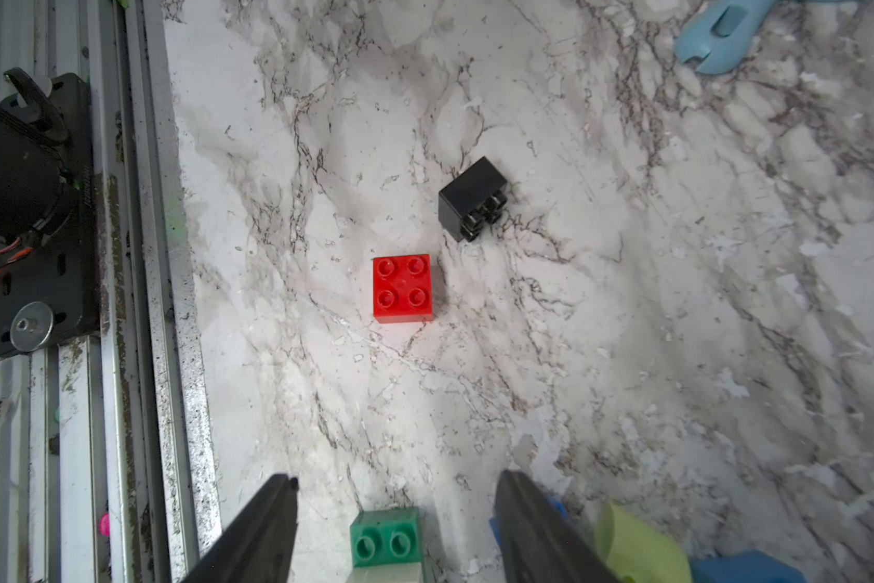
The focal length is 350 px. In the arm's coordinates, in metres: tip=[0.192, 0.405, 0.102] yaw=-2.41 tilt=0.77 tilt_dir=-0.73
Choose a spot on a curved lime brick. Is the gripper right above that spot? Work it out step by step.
Curved lime brick: at (646, 560)
Where the gripper would land: (408, 456)
Gap right in the image ≈ 0.101 m
Gap up in the image ≈ -0.034 m
Image right, in the arm's axes = (cos(yaw), sin(yaw)) = (cos(-2.41), sin(-2.41)) = (-0.744, -0.668)
Image up, in the arm's axes = (-sin(yaw), cos(yaw)) = (0.668, -0.744)
Move = gap right × image right + gap up × image up = 0.101 × (-0.744, -0.668) + (-0.034) × (0.668, -0.744) = (-0.098, -0.042) m
New position = tip + move = (0.192, 0.405) + (-0.098, -0.042) = (0.094, 0.363) m
Length of the move = √((-0.098)² + (-0.042)²) = 0.107 m
Lined up (within 0.02 m)? 0.107 ≥ 0.02, so no
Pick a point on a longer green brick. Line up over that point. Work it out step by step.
Longer green brick: at (386, 530)
Where the gripper would land: (408, 456)
Gap right in the image ≈ -0.009 m
Gap up in the image ≈ -0.028 m
Image right, in the arm's axes = (cos(yaw), sin(yaw)) = (cos(-2.41), sin(-2.41)) = (-0.744, -0.668)
Image up, in the arm's axes = (-sin(yaw), cos(yaw)) = (0.668, -0.744)
Move = gap right × image right + gap up × image up = -0.009 × (-0.744, -0.668) + (-0.028) × (0.668, -0.744) = (-0.012, 0.027) m
New position = tip + move = (0.192, 0.405) + (-0.012, 0.027) = (0.180, 0.432) m
Length of the move = √((-0.012)² + 0.027²) = 0.030 m
Already lined up (within 0.02 m)? 0.030 ≥ 0.02, so no
